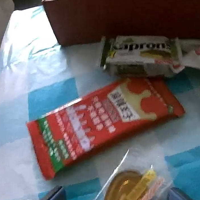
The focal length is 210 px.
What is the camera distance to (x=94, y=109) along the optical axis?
0.183 m

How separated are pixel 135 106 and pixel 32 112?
10.3 centimetres

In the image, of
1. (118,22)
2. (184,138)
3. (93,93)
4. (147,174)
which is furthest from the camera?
(118,22)

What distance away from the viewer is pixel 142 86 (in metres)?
0.192

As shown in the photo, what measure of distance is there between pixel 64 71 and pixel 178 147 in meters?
0.144

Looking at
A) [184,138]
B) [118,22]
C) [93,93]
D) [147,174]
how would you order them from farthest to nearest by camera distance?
[118,22] → [93,93] → [184,138] → [147,174]

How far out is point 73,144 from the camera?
166 millimetres

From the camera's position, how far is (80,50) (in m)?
0.247

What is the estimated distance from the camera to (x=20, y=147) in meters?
0.188

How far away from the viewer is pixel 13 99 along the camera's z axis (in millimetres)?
224

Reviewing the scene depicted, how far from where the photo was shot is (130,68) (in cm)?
19.4

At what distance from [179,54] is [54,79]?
13.3 centimetres

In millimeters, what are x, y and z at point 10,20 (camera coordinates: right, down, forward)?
(-164, -154, 348)

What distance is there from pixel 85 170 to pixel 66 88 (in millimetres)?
90

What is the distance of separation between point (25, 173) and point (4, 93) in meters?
0.107

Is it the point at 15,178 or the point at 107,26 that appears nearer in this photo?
the point at 15,178

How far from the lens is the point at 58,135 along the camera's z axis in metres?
0.174

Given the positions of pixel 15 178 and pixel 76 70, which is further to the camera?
pixel 76 70

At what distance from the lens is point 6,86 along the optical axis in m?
0.239

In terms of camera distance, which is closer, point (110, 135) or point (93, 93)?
point (110, 135)

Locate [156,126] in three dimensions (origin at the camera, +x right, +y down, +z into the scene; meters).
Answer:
(0.048, 0.022, 0.175)

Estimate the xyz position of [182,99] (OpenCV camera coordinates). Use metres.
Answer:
(0.076, -0.002, 0.187)

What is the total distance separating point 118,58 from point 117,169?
0.102m
